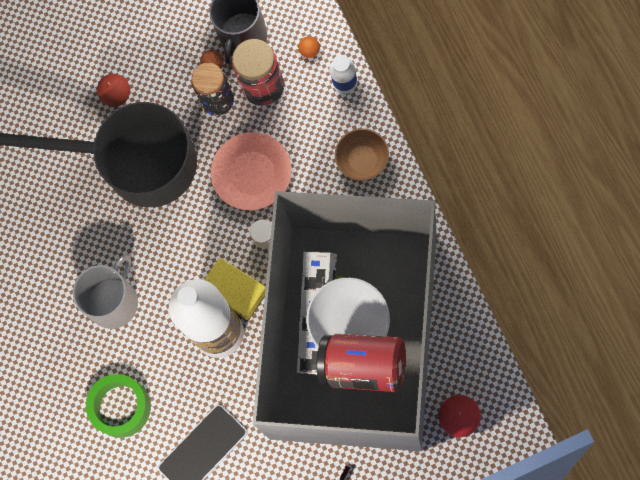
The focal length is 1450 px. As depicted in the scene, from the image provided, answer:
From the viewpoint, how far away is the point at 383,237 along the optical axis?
8.351ft

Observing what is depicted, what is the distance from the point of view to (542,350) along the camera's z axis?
3.30m

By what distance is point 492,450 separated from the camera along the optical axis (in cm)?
244.1

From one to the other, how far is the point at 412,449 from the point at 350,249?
1.208ft

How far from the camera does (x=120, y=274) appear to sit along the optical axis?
101.42 inches

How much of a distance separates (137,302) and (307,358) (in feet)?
1.12

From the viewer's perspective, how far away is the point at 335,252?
2.55 m

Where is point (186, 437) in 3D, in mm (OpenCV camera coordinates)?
(-229, 339, 2485)

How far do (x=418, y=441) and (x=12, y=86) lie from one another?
1019mm

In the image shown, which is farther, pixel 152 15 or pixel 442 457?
pixel 152 15

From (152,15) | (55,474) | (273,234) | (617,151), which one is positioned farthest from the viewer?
(617,151)

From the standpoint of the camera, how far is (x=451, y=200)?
3.40m

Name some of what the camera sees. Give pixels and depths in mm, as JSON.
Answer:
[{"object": "cylinder", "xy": [261, 233], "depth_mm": 2526}]

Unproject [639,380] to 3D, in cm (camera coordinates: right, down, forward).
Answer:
(71.9, 31.6, 326.0)

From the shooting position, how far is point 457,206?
3.40 m

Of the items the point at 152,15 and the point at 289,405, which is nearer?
the point at 289,405

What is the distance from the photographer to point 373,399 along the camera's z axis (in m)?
2.48

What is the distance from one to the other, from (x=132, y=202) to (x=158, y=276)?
0.14 m
